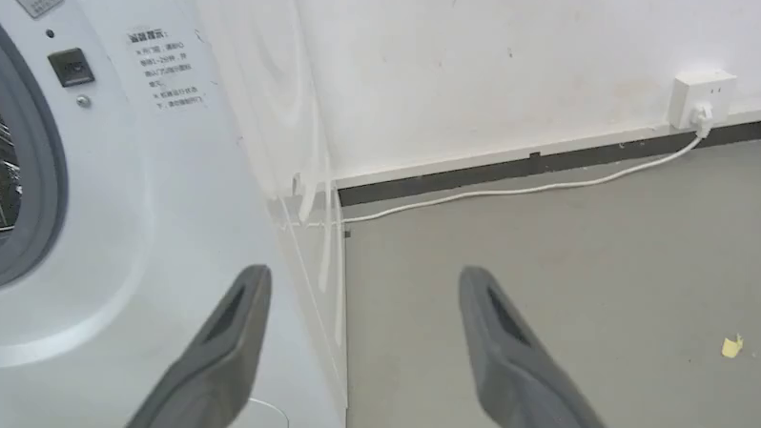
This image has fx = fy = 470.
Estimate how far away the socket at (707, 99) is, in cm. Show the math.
Actual span ≈ 10.5 cm
Opposite edges: (671, 99), (731, 99)
Apparent span = 731 - 671 = 60 px
Depth = focal length * actual span / apparent span = 470 * 10.5 / 60 = 82.2 cm
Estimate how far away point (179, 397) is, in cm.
7.5
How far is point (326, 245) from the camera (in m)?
0.634
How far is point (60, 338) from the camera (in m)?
0.450
